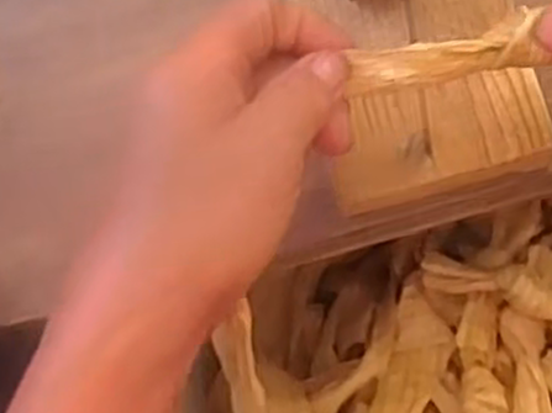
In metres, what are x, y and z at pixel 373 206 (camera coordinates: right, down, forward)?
(0.038, 0.000, 0.384)

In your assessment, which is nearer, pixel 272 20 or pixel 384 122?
pixel 272 20

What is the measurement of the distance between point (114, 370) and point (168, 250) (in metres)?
0.04

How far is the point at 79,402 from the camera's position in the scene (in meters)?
0.28

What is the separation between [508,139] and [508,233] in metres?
0.10

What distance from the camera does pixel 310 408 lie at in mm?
441

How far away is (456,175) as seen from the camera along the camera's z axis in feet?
1.23

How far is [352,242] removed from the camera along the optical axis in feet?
1.31

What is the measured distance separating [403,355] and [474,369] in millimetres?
33

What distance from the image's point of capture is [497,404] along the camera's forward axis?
0.44 m

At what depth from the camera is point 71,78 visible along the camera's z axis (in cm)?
41.8

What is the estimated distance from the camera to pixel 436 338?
460 millimetres

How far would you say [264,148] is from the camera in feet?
0.98

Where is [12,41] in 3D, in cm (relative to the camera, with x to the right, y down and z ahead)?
(-11.1, -7.1, 42.3)

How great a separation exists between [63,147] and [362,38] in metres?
0.13

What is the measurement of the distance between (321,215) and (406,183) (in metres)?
0.04

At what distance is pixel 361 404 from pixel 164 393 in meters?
0.18

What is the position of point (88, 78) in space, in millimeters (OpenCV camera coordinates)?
(-78, -54, 416)

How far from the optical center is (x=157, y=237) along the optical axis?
0.939 feet
